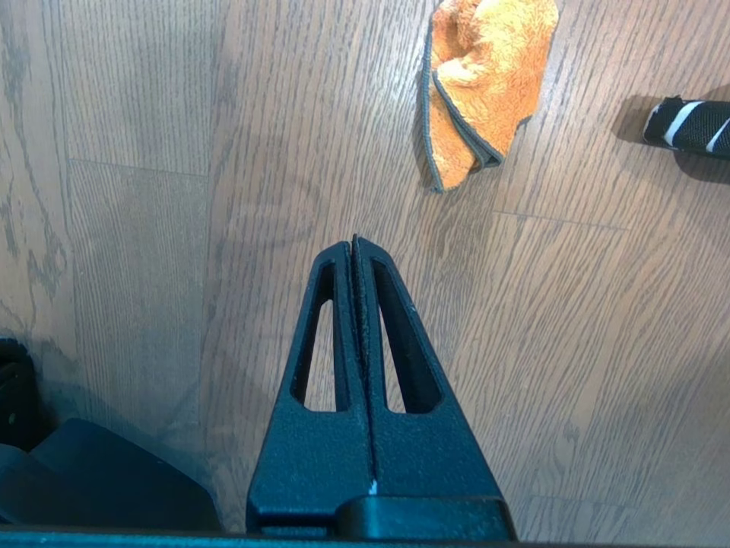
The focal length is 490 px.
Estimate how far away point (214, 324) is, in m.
0.48
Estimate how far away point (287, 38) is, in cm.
38.6
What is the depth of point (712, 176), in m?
0.41
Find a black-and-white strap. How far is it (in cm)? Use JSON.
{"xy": [727, 130], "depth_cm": 30.8}
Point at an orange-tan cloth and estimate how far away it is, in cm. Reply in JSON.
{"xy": [487, 46], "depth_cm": 32.7}
